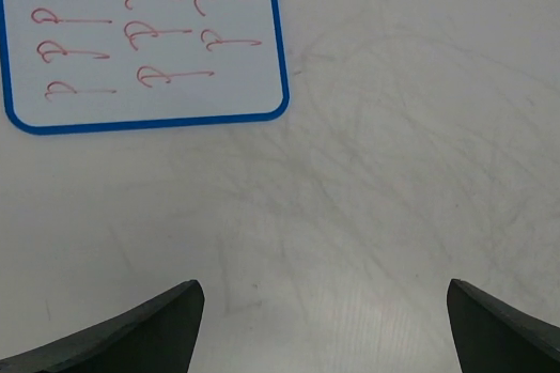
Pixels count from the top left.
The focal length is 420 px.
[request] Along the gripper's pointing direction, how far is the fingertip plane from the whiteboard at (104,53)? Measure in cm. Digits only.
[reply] 23.9
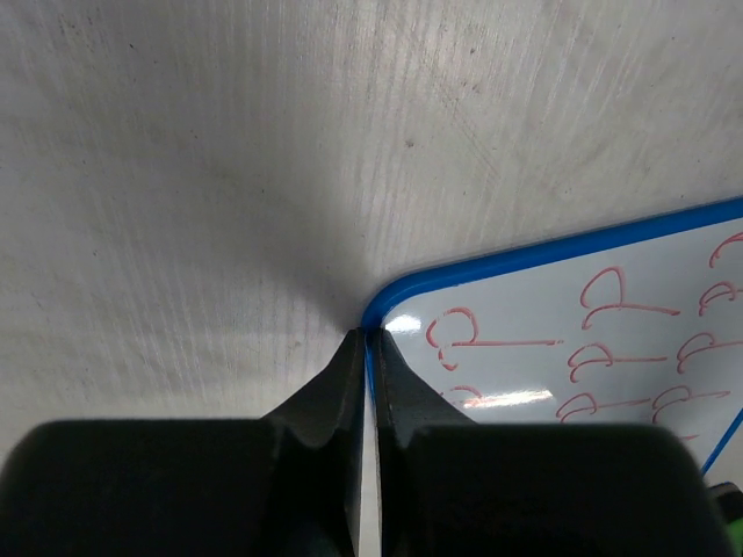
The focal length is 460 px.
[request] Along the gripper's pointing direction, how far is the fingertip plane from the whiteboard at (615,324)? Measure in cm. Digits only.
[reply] 2.3
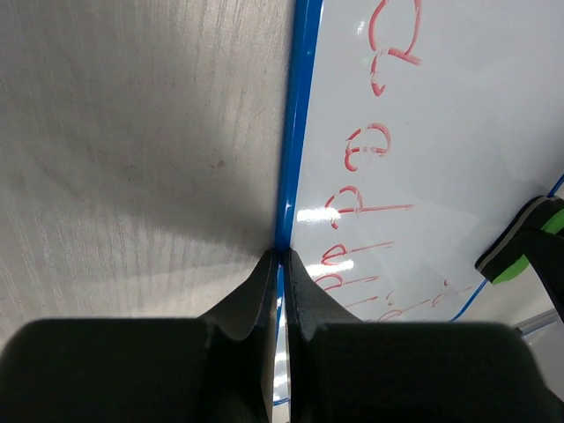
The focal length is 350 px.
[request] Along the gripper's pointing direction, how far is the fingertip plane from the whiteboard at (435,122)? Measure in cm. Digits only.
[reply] 3.4
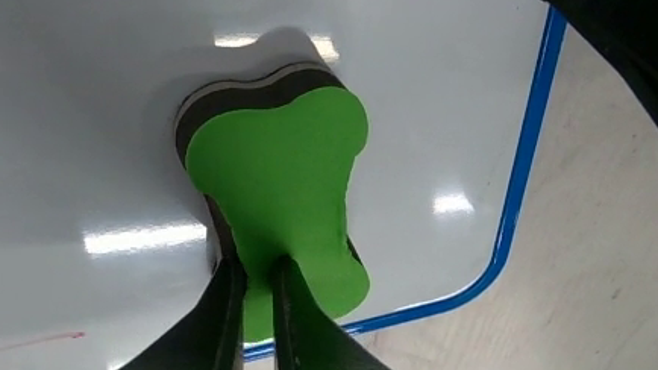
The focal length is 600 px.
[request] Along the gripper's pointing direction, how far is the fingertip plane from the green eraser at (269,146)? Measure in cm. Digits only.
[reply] 1.2
